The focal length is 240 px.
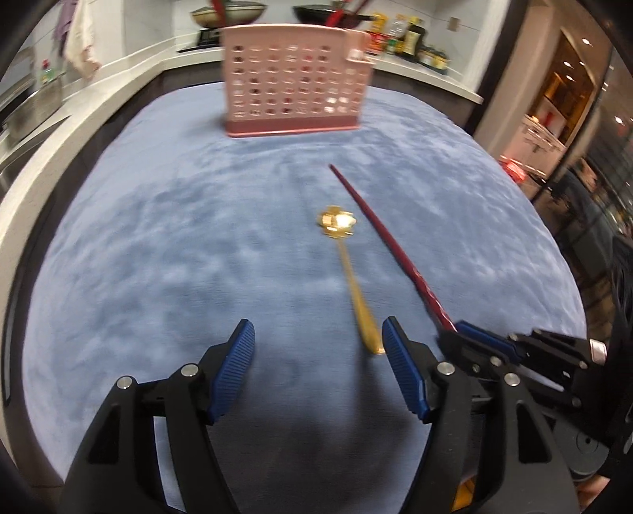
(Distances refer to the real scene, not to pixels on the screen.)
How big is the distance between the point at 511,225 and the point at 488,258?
0.10 m

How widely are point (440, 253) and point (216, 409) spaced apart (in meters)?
0.20

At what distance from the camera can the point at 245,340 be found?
0.11 m

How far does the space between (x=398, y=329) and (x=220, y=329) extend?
0.339ft

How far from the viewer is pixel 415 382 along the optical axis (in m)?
0.07

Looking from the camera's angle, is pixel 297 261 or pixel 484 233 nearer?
pixel 297 261

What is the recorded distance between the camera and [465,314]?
16.4 cm

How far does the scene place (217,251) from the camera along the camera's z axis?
0.17 metres

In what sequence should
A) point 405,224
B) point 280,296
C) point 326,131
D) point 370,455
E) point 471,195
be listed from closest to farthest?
point 370,455 < point 280,296 < point 405,224 < point 471,195 < point 326,131

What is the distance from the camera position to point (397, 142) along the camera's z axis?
0.29 meters

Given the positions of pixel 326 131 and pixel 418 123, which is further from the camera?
pixel 418 123

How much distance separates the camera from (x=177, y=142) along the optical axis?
0.818 ft

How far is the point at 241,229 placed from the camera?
7.14 inches

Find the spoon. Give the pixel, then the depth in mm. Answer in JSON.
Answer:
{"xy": [348, 272], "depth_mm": 174}

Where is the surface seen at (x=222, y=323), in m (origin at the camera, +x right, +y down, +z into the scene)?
(-0.059, 0.042, 0.140)

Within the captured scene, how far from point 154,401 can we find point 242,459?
0.07m

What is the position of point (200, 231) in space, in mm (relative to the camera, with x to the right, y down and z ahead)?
(-90, -20, 174)

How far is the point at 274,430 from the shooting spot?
0.11 m
